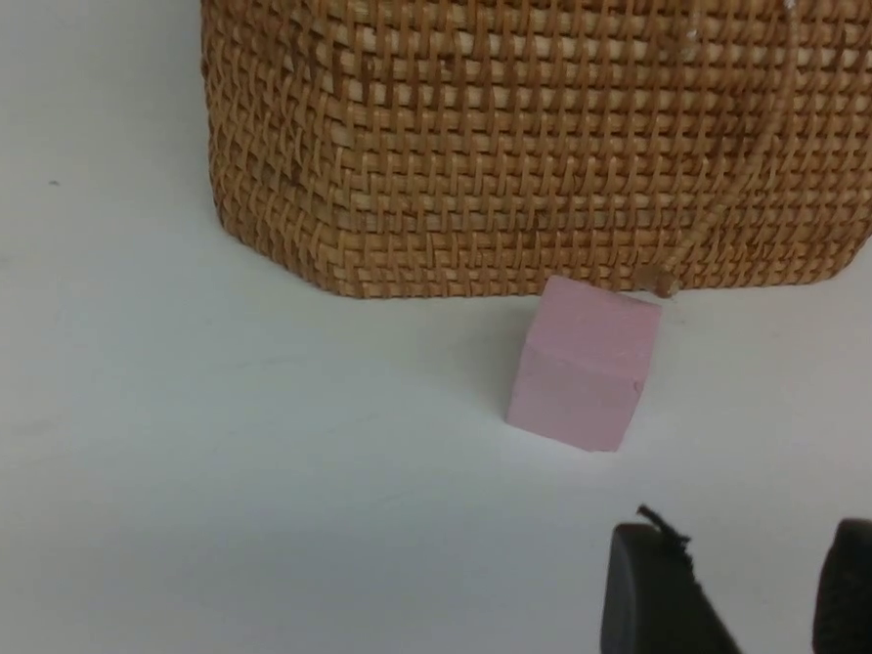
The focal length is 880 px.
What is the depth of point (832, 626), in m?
0.115
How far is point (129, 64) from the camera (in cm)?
39.7
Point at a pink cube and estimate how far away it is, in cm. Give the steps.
Position in the image: (593, 326)
Edge pixels: (561, 441), (606, 291)
Size in pixels = √((606 - 561)² + (441 - 291)²) = 157 px
Actual size ≈ 4.6 cm
Distance from the camera = focal length × actual size / size in pixels = 880 × 4.6 / 157 = 25.8 cm
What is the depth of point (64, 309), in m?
0.286
